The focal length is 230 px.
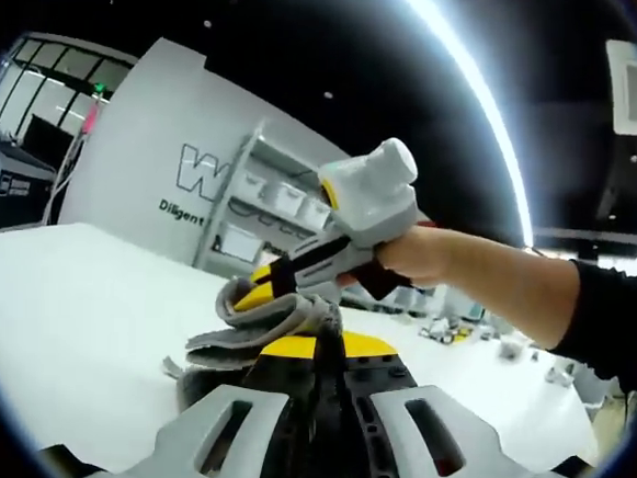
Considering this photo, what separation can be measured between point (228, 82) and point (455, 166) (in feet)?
10.67

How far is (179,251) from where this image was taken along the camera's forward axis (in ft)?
7.14

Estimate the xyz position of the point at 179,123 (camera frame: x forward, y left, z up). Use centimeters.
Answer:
(195.3, 151.5, 122.2)

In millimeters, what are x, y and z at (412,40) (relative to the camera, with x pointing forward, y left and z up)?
(1336, -808, 1719)

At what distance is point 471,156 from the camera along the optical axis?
2489 millimetres

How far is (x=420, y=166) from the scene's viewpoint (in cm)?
313.9

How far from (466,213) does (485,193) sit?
871 millimetres

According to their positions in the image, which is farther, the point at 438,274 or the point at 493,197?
the point at 493,197

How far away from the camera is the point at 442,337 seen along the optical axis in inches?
35.08

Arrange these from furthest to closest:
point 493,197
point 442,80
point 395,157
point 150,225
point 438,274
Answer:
point 493,197 > point 150,225 > point 442,80 > point 438,274 > point 395,157

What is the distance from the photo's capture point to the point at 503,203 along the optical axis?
3.12 m

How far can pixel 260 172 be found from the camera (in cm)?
253.0

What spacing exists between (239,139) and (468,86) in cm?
256.2

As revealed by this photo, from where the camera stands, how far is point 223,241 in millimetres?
2091

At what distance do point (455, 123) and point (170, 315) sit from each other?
2942 millimetres

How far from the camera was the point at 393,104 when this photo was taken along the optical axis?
2211 mm

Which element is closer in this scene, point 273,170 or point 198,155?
point 198,155

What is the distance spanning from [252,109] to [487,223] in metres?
4.78

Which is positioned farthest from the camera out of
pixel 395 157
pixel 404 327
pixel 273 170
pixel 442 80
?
pixel 273 170

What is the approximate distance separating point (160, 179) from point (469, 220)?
5.33 metres

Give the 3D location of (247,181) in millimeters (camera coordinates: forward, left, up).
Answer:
(2064, 670, 533)

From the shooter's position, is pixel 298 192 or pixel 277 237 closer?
pixel 298 192

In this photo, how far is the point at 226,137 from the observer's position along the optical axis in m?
2.31
